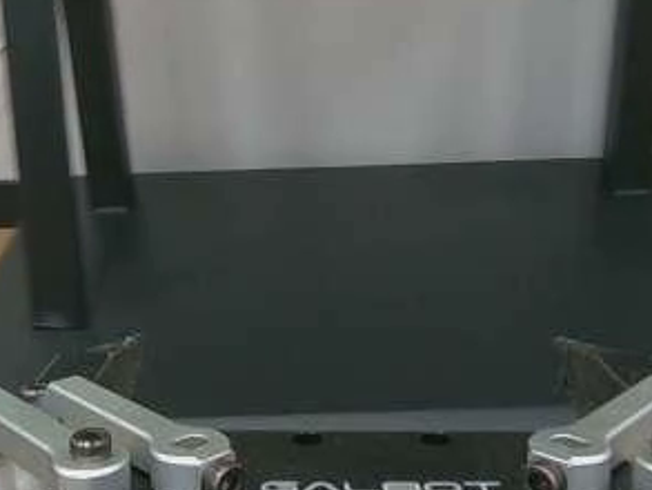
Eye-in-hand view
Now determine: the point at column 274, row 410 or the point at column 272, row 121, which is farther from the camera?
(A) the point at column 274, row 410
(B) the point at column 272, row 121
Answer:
B
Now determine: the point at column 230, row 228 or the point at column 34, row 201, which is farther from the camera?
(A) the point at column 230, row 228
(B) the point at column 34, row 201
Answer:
A
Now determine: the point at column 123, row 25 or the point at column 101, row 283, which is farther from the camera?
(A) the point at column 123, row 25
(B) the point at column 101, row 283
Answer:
A
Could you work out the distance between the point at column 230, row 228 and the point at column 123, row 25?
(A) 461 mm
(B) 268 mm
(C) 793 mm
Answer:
B
